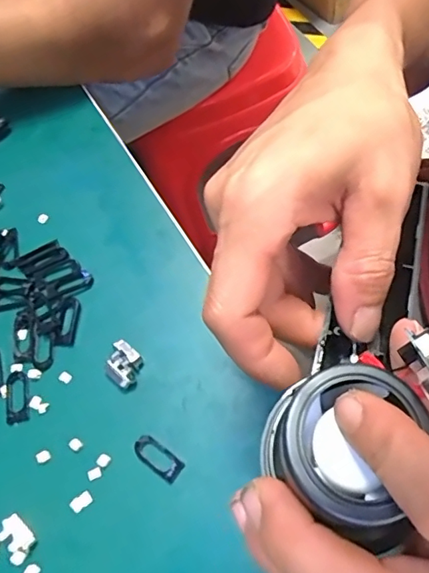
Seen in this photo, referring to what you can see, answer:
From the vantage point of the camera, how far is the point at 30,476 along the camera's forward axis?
29.8cm

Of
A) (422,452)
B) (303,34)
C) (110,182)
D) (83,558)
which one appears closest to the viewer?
(422,452)

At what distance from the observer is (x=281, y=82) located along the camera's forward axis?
2.404ft

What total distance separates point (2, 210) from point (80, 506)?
196 millimetres

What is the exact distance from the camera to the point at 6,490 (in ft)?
0.975

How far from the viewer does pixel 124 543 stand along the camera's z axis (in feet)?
0.918

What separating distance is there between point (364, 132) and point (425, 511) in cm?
12.4

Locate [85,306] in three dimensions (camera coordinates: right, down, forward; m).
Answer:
(-0.077, 0.011, 0.331)

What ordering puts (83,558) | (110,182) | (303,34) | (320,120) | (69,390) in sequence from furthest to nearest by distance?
(303,34) > (110,182) > (69,390) > (83,558) > (320,120)

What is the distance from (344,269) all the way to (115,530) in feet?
0.598

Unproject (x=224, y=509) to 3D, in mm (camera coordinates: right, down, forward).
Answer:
(7, 111, 276)

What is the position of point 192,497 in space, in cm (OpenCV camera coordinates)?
(-0.9, 10.6, 28.0)

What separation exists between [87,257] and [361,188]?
206 millimetres

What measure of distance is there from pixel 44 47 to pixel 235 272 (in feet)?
0.868

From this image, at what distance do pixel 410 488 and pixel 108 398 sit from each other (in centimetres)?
20.2

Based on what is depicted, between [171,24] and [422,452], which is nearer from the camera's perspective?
[422,452]

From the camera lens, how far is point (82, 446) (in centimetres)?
29.9

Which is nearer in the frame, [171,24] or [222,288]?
[222,288]

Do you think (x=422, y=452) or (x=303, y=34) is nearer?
(x=422, y=452)

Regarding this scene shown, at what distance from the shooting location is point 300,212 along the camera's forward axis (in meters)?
0.183

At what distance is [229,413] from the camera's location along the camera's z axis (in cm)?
29.3

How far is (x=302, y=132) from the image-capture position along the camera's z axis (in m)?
0.186

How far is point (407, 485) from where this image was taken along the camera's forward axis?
0.460 ft
